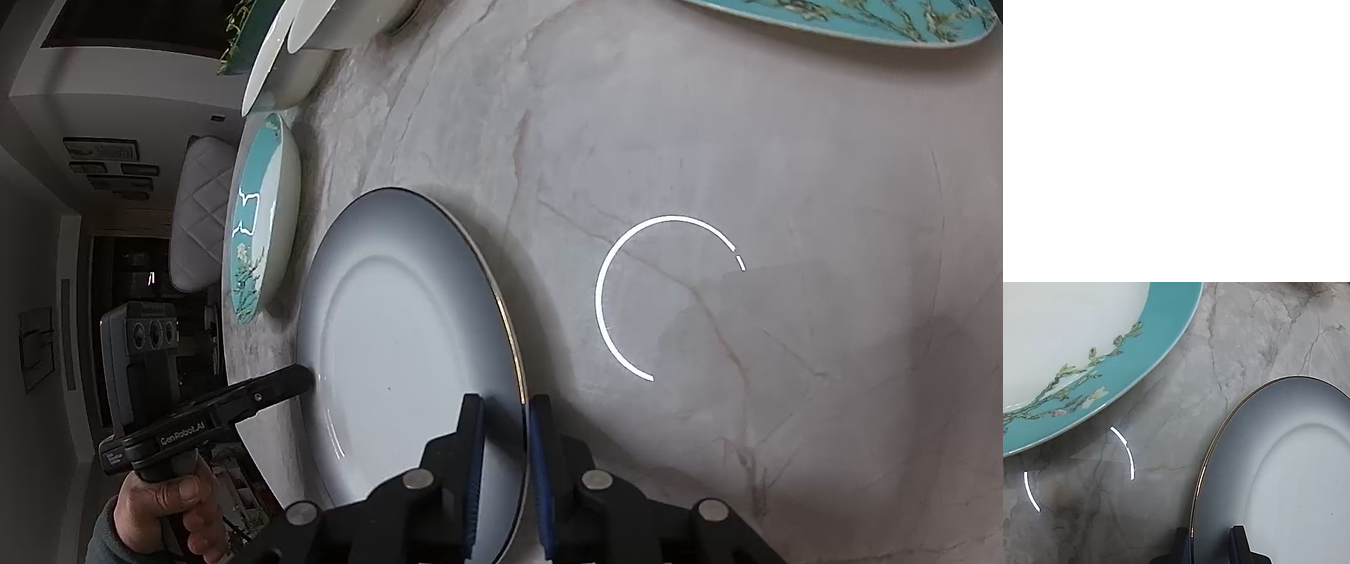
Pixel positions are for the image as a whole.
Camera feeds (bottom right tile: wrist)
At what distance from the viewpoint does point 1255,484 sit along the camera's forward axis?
136mm

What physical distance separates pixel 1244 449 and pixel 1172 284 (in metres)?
0.104

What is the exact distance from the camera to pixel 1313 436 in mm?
157

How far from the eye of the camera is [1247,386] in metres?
0.161

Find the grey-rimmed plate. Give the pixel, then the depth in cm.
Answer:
(1301, 511), 14.4 cm

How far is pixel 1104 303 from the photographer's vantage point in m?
0.138

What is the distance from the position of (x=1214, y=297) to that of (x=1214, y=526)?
15.5 cm

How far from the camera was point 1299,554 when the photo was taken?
0.442 ft

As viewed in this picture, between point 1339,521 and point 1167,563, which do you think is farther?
point 1339,521

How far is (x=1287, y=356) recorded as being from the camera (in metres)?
0.184

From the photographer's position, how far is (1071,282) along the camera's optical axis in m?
0.136

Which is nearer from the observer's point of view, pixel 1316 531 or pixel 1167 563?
pixel 1167 563

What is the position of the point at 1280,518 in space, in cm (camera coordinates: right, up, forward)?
(6.2, -5.6, 13.7)

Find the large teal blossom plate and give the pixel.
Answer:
(1021, 323)

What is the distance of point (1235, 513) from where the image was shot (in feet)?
0.410

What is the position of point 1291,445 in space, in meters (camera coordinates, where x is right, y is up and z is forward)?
(0.071, -0.013, 0.148)

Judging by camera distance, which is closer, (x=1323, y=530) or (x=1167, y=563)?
(x=1167, y=563)

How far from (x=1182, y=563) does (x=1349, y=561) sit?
16.1cm

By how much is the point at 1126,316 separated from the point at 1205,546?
0.131 metres

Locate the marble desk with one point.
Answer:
(1008, 543)
